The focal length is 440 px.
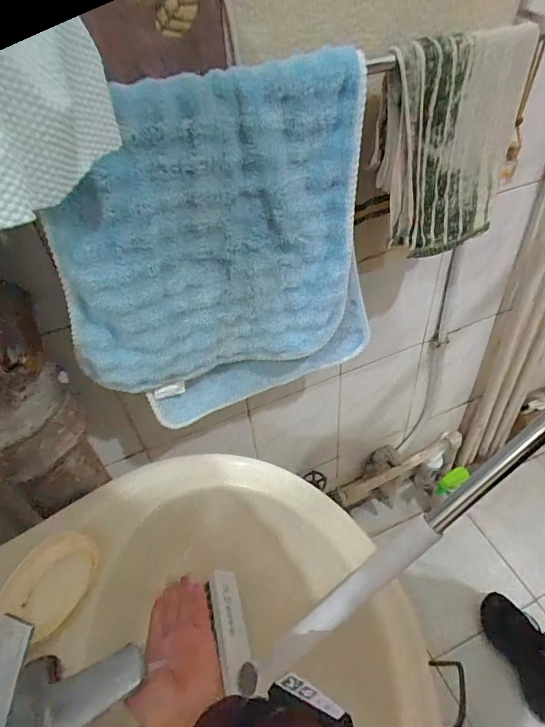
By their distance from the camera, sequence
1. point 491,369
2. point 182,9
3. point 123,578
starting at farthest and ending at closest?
point 491,369
point 123,578
point 182,9

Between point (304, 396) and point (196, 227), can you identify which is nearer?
point (196, 227)

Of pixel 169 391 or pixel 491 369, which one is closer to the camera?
pixel 169 391

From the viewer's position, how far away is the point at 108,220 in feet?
1.206

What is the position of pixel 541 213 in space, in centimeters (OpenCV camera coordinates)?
(46.4, -25.8, 75.3)

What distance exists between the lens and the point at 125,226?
1.244ft

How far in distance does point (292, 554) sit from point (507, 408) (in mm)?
875

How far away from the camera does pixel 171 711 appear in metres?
0.356

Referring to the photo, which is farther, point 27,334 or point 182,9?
point 27,334

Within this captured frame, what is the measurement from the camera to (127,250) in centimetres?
39.1

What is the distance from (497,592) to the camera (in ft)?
3.508

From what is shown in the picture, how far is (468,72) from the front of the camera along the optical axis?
41.9 centimetres

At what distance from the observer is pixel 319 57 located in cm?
36.7

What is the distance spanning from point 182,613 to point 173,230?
0.377 m

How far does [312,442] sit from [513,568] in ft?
2.093

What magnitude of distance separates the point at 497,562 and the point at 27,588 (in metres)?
1.108

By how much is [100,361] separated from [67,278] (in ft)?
0.347

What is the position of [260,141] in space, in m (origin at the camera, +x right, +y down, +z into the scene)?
(-0.010, -0.197, 0.389)

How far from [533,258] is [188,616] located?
33.39 inches

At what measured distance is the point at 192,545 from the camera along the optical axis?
56.3 cm

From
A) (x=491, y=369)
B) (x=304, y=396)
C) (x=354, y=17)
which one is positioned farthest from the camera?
(x=491, y=369)

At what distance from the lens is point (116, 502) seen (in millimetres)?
546

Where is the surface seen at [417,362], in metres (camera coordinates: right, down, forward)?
(0.315, -0.002, 0.948)
